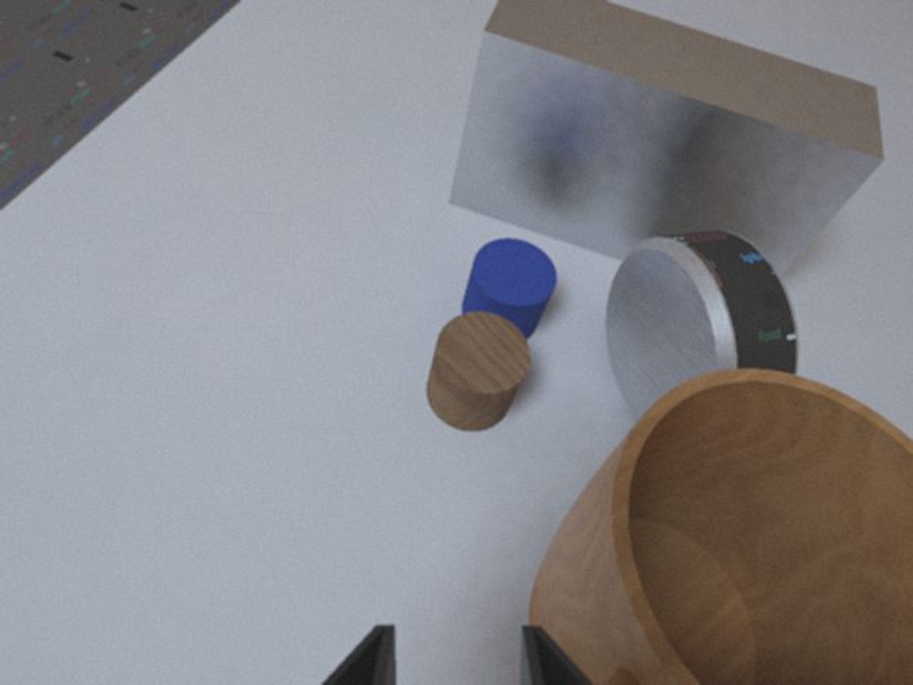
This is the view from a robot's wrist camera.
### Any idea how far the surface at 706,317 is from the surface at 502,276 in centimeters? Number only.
8.9

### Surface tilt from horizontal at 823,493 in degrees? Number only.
89

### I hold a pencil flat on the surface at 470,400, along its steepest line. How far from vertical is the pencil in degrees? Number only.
0

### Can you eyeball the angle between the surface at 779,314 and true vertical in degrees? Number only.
66

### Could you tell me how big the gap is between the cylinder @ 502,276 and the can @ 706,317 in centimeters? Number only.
2.4

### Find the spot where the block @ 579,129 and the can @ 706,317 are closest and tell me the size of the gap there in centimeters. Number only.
2.8

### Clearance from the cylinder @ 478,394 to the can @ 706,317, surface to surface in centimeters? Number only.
4.8

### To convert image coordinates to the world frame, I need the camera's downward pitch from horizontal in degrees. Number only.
56

